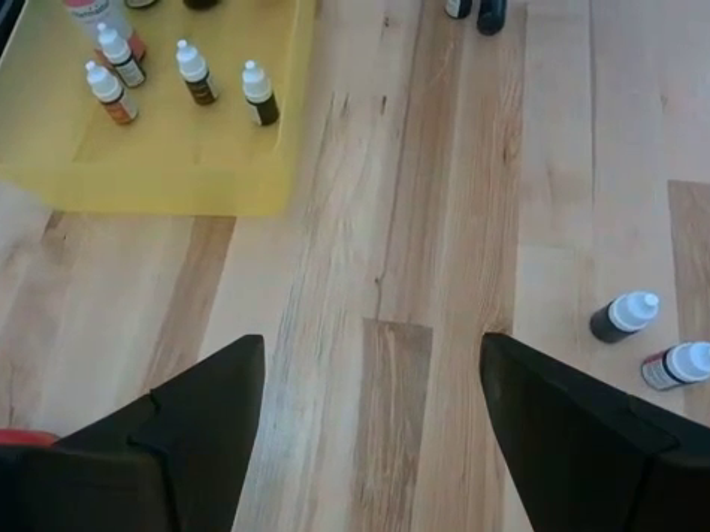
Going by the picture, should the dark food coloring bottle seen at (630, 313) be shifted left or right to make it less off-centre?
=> left
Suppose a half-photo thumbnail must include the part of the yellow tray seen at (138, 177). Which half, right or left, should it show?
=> left
